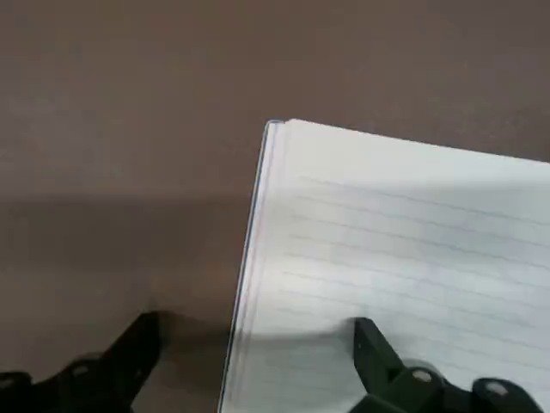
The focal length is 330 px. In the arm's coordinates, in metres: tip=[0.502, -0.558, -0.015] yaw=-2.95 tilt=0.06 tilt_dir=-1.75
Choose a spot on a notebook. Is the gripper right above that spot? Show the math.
Notebook: pixel (421, 238)
Where the gripper would land: (258, 319)
Gap right in the image ≈ 0.067 m
Gap up in the image ≈ 0.041 m
Image right, in the arm's axes = (cos(yaw), sin(yaw)) = (cos(-2.95), sin(-2.95)) = (-0.982, -0.190)
Image up, in the arm's axes = (-sin(yaw), cos(yaw)) = (0.190, -0.982)
Move = gap right × image right + gap up × image up = 0.067 × (-0.982, -0.190) + 0.041 × (0.190, -0.982) = (-0.058, -0.053) m
Target = tip + move = (0.502, -0.558) + (-0.058, -0.053) = (0.444, -0.611) m
Length of the move = √((-0.058)² + (-0.053)²) = 0.079 m
Lined up (within 0.02 m)? 0.079 ≥ 0.02, so no
